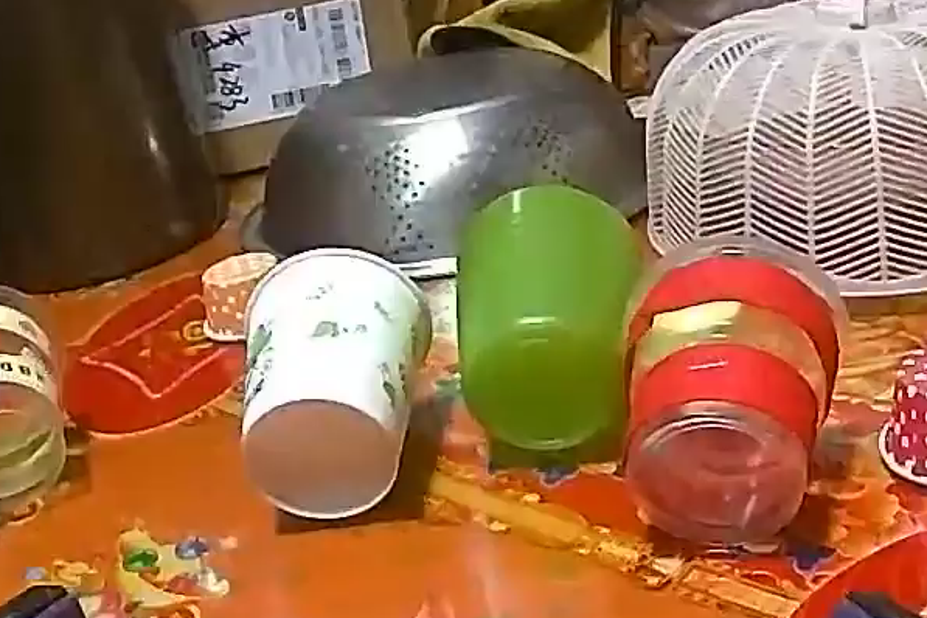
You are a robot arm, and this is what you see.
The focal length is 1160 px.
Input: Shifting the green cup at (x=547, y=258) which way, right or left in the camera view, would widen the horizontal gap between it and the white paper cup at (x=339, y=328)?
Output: Right
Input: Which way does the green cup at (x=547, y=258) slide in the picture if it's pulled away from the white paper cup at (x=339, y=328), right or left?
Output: Right
